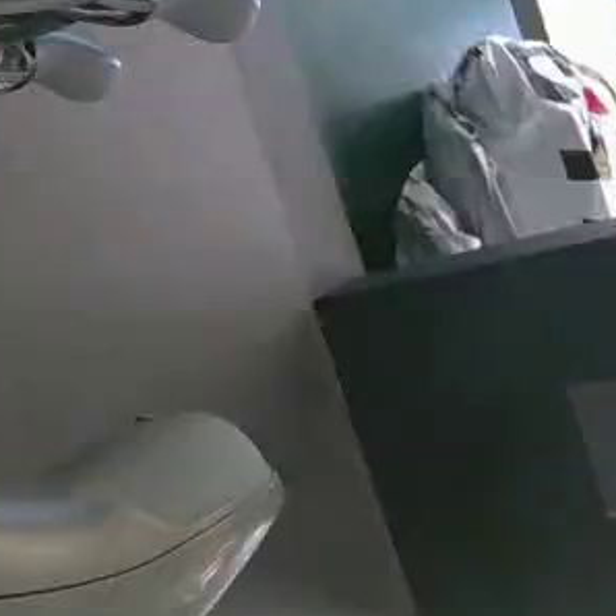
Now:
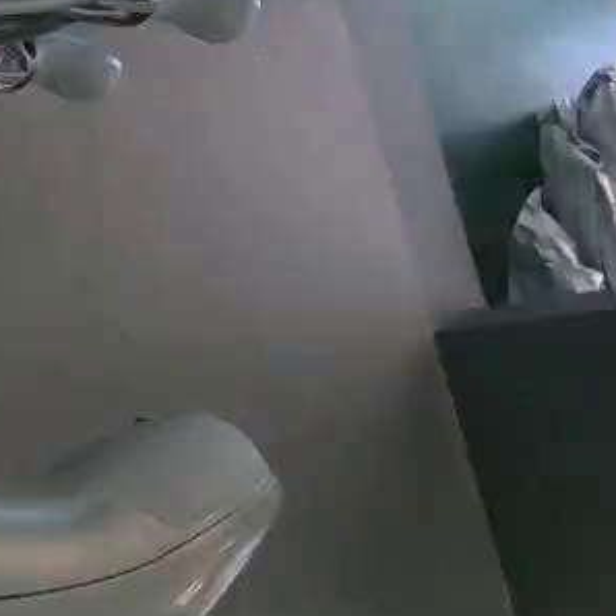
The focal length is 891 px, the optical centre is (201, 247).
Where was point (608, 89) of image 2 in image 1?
[479, 63]
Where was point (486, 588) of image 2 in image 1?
[372, 540]
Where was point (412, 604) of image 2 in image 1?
[296, 557]
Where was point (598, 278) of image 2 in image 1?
[475, 242]
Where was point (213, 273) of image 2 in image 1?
[84, 249]
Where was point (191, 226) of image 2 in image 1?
[60, 204]
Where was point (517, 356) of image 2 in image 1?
[390, 318]
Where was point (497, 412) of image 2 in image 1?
[374, 373]
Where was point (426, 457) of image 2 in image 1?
[309, 419]
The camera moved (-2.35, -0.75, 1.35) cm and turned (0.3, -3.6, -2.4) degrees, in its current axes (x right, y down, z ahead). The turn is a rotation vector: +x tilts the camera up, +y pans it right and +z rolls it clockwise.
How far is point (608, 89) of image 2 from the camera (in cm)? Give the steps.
Match in image 1: (479, 63)
Lens distortion: small
With the camera's turn undone = (479, 63) rotated by (-0.3, 3.6, 2.4) degrees = (549, 77)
Parallax in x = 549 - 608 = -59 px
Pixels from centre = 549 - 201 = 348 px
Depth = (focal length * move right - pixels from centre * move ahead) / parallax = (891 * (-2.35) - 348 * 1.35) / (-59) = (-2093.85 - 469.8) / (-59) = -2563.65 / (-59) = 43.5 cm
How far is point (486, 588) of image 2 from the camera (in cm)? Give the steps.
Match in image 1: (372, 540)
Lens distortion: small
With the camera's turn undone = (372, 540) rotated by (-0.3, 3.6, 2.4) degrees = (418, 557)
Parallax in x = 418 - 486 = -68 px
Pixels from centre = 418 - 201 = 217 px
Depth = (focal length * move right - pixels from centre * move ahead) / parallax = (891 * (-2.35) - 217 * 1.35) / (-68) = (-2093.85 - 292.95) / (-68) = -2386.8 / (-68) = 35.1 cm
